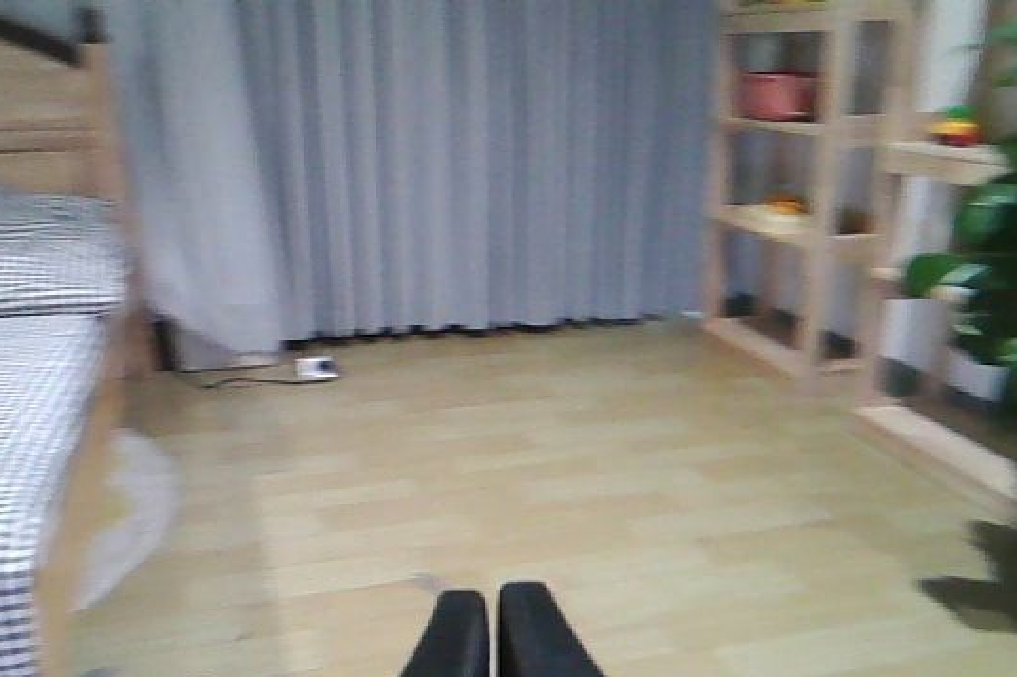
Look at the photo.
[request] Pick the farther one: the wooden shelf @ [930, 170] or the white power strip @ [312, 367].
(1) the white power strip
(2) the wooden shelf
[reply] (1) the white power strip
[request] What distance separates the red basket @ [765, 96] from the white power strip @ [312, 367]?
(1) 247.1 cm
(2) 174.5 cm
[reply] (2) 174.5 cm
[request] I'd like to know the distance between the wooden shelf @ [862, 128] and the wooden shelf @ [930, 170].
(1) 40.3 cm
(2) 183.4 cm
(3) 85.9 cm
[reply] (1) 40.3 cm
